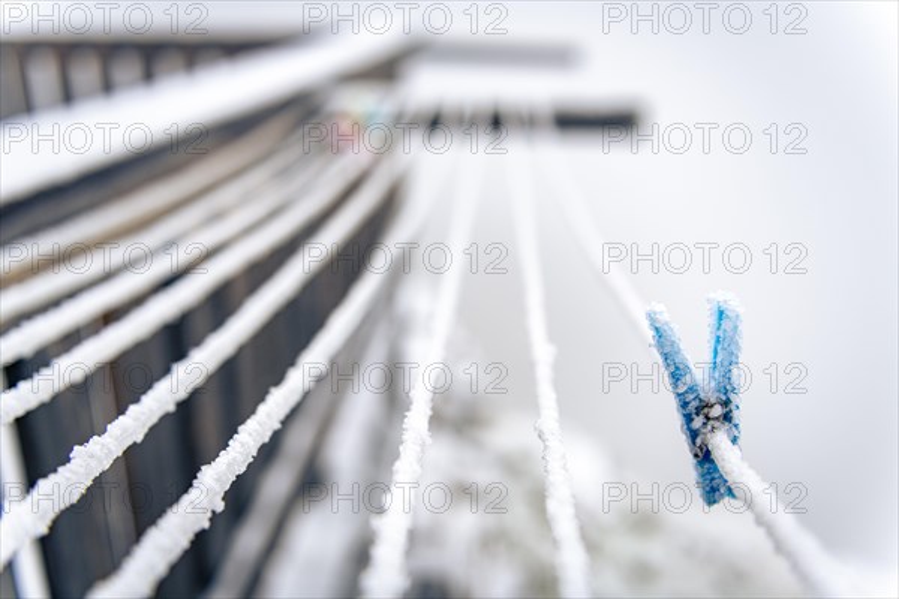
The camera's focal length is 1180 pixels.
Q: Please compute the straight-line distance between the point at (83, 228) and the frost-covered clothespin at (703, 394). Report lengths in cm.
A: Approximately 31.9cm
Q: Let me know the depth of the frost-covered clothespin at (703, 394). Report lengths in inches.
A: Approximately 16.2in
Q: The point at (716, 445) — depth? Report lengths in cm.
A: Approximately 40.5cm
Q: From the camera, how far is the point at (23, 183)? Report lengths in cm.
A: Approximately 50.6cm
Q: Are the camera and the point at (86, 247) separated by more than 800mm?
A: No
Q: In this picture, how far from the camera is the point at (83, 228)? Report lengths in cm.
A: Approximately 57.3cm
